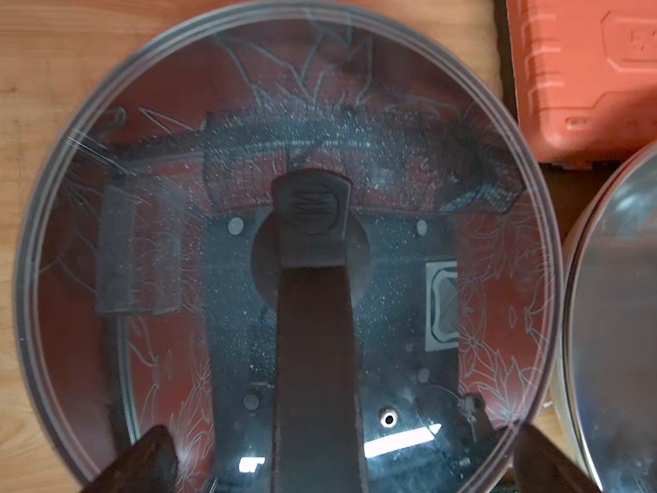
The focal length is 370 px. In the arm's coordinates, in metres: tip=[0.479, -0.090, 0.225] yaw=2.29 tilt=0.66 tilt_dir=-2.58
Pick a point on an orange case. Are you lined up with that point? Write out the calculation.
Orange case: at (652, 41)
Spot straight below the gripper: (312, 352)
Gap right in the image ≈ 0.269 m
Gap up in the image ≈ 0.227 m
Image right, in the arm's axes = (cos(yaw), sin(yaw)) = (cos(2.29), sin(2.29)) = (-0.659, 0.752)
Image up, in the arm's axes = (-sin(yaw), cos(yaw)) = (-0.752, -0.659)
Move = gap right × image right + gap up × image up = 0.269 × (-0.659, 0.752) + 0.227 × (-0.752, -0.659) = (-0.348, 0.053) m
Goal = tip + move = (0.479, -0.090) + (-0.348, 0.053) = (0.131, -0.037) m
Length of the move = √((-0.348)² + 0.053²) = 0.352 m
Lined up (within 0.02 m)? 0.352 ≥ 0.02, so no
